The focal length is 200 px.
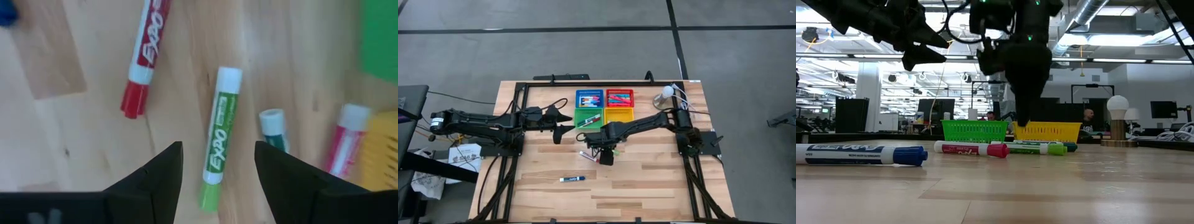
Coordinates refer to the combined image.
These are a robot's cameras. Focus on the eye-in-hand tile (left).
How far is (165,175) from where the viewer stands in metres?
0.070

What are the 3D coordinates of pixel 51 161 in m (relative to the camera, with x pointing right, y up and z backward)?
(-0.128, -0.042, -0.173)

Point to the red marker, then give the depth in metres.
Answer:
(144, 59), 0.140 metres

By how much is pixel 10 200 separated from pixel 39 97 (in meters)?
0.160

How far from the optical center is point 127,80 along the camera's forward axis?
0.157 meters

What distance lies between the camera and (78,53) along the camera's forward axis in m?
0.153

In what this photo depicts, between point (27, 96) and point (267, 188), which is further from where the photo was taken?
point (27, 96)

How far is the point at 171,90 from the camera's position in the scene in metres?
0.159

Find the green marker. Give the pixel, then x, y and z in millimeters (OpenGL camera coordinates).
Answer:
[219, 131], at (15, -14, -151)

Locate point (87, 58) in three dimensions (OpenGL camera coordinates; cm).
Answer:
(-8.7, 4.2, -15.4)

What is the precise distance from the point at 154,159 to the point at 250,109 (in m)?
0.101

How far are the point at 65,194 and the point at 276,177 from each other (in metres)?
0.072

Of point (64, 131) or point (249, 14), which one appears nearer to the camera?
point (249, 14)

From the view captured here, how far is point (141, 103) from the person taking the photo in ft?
0.491

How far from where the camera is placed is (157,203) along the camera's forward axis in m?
0.063

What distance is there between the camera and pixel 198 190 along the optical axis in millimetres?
177

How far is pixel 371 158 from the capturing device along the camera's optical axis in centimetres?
15.1

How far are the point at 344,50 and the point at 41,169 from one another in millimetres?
267
